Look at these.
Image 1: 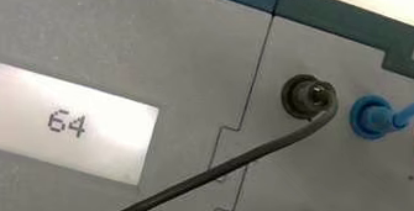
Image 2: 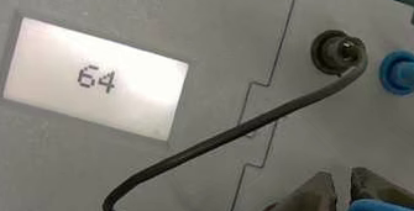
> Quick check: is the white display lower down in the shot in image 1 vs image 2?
yes
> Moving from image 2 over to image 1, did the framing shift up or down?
up
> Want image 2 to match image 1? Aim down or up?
up
